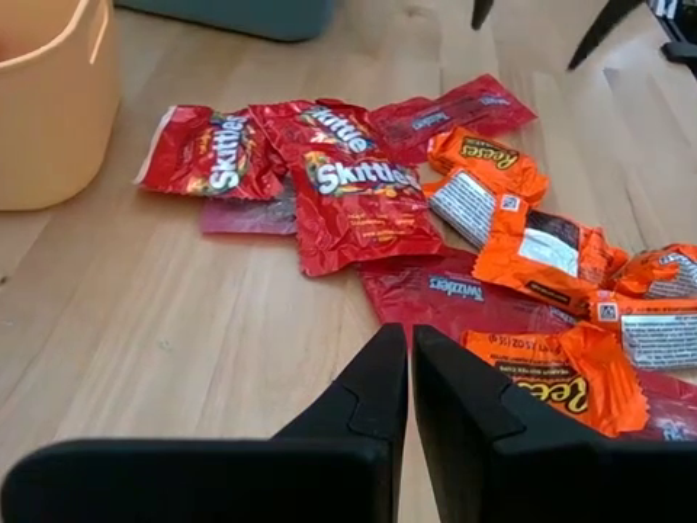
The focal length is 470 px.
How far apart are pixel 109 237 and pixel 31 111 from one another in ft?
0.203

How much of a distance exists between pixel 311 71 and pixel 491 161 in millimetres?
146

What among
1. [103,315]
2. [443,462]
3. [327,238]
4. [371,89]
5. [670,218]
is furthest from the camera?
[371,89]

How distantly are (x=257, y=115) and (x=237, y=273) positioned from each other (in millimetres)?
103

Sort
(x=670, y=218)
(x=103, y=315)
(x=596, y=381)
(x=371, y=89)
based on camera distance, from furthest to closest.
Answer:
(x=371, y=89) → (x=670, y=218) → (x=103, y=315) → (x=596, y=381)

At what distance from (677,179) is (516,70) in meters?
0.145

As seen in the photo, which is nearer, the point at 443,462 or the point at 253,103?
the point at 443,462

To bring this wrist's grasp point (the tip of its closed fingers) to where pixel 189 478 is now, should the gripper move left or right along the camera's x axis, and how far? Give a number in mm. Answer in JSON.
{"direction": "left", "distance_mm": 27}

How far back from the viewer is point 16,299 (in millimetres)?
196

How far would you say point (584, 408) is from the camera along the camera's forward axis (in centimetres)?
16.9

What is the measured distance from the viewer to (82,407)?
172mm

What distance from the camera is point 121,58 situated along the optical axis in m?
0.311

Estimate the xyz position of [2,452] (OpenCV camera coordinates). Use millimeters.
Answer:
(-116, 64, 160)

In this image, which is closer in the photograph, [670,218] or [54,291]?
[54,291]

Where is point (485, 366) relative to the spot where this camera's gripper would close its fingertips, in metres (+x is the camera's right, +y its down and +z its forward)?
(0.008, -0.002, -0.029)

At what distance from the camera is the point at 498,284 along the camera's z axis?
21.3cm

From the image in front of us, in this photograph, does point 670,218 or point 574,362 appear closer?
point 574,362

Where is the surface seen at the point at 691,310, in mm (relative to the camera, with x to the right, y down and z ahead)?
(158, 22, 207)

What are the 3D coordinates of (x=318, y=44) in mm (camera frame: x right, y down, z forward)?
(-22, -163, 355)

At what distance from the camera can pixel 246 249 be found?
22.6 cm

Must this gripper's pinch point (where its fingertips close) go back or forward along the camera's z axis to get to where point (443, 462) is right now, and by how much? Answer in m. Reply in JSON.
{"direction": "back", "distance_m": 0.030}

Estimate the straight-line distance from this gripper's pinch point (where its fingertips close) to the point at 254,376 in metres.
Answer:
0.097

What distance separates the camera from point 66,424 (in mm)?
168

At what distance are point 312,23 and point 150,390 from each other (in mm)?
271

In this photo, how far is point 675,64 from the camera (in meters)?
0.412

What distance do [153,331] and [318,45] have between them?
0.254m

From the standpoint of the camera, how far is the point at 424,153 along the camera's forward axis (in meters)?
0.281
